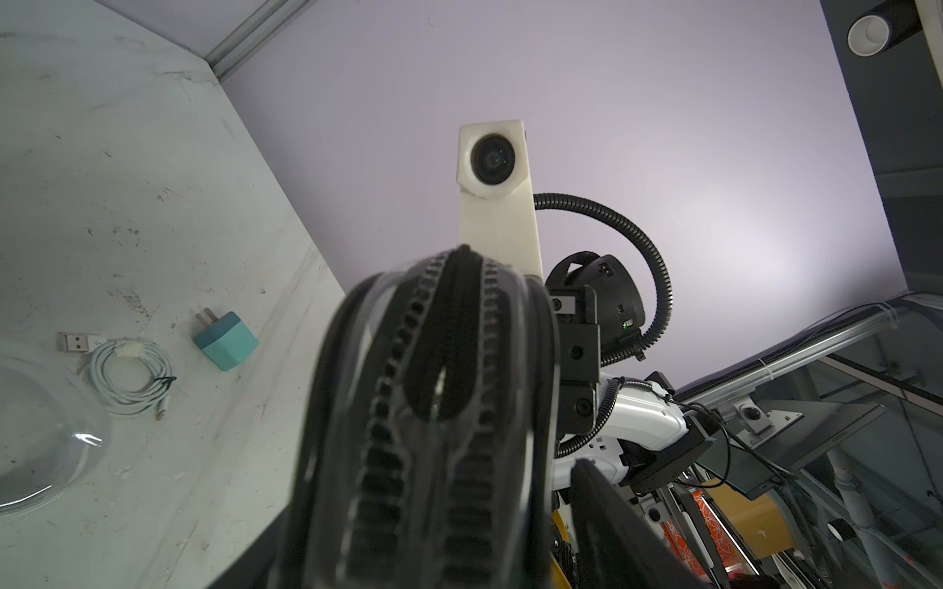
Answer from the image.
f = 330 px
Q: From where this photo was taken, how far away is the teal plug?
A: 34.2 centimetres.
